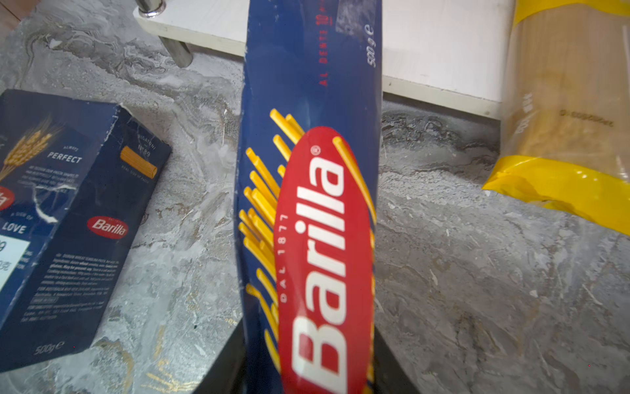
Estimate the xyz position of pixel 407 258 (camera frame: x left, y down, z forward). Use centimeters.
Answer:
(-9.9, 5.6, 20.1)

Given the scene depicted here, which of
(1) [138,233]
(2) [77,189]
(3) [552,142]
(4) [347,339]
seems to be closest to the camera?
(4) [347,339]

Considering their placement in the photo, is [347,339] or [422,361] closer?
[347,339]

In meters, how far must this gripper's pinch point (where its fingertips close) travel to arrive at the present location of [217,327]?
0.136

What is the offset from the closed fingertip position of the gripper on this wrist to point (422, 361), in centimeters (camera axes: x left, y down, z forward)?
(-10.0, 7.5, 8.1)

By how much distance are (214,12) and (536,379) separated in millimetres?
421

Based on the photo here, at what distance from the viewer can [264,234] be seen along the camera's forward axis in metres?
0.073

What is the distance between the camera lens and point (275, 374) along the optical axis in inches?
2.50

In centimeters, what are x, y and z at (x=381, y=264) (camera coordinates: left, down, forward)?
(-7.5, 6.1, 20.1)

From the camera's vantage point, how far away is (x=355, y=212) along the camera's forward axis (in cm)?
7.1

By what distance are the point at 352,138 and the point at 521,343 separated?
0.744 ft

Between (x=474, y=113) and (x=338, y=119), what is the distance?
0.179 meters

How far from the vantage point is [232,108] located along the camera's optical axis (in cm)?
27.4

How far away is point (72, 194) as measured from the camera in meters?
0.166

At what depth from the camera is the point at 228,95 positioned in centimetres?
28.1

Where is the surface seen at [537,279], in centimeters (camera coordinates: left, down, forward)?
(-20.5, 7.0, 18.9)

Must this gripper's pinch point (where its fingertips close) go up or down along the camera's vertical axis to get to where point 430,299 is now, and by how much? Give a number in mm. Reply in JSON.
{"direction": "down", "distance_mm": 36}

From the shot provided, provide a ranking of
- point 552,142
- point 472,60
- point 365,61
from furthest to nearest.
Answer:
1. point 472,60
2. point 552,142
3. point 365,61

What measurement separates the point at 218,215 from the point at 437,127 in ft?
0.836

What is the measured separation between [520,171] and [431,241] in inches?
3.49

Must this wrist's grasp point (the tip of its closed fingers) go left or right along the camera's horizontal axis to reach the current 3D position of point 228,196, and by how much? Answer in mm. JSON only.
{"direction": "left", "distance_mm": 74}

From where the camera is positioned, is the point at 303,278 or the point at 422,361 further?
the point at 422,361

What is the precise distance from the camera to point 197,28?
0.755 ft

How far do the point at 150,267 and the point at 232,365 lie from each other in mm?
199

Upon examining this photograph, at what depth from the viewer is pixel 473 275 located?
193 millimetres

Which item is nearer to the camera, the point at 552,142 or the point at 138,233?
the point at 552,142

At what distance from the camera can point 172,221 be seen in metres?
0.230
